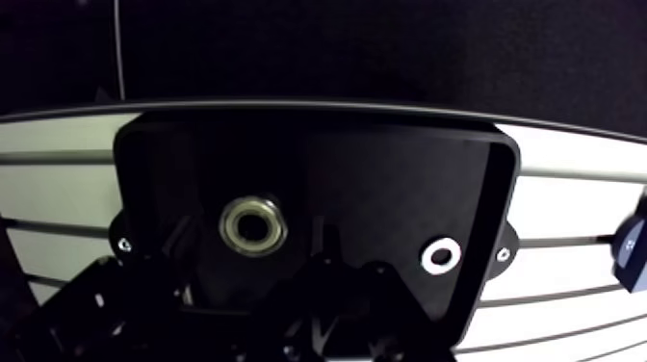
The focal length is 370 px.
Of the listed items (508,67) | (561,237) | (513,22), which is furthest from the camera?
(508,67)

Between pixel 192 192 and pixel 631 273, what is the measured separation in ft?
1.025

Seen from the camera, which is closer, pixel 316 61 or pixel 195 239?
pixel 195 239

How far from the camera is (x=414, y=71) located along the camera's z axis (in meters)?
1.097

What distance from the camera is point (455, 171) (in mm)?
181

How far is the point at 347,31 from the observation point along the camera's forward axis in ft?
3.414

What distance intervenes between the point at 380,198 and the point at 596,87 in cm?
143.6

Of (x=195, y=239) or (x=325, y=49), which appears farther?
(x=325, y=49)

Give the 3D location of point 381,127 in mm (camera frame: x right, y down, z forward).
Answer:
(28, -29, 166)

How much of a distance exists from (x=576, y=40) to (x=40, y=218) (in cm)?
149.3

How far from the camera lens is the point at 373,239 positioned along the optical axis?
0.196 m

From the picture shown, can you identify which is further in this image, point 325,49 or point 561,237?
point 325,49

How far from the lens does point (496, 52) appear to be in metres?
1.059

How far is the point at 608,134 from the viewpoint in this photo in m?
0.179

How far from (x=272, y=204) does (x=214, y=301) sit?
83mm

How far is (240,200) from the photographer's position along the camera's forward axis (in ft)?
0.566

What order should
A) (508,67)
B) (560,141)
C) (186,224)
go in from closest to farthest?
1. (186,224)
2. (560,141)
3. (508,67)

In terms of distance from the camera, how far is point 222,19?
3.331 feet

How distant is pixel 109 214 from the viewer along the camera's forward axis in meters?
0.195

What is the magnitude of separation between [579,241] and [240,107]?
0.240 m

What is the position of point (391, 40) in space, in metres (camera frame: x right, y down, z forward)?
(0.220, -0.461, 1.053)

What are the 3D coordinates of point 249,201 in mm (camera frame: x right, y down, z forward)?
(-33, 5, 172)

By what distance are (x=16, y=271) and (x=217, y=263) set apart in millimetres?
181
